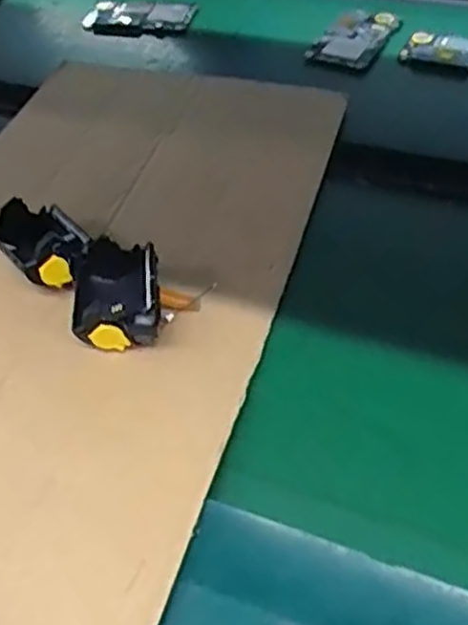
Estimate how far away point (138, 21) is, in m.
0.794
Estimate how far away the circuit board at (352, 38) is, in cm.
74.8
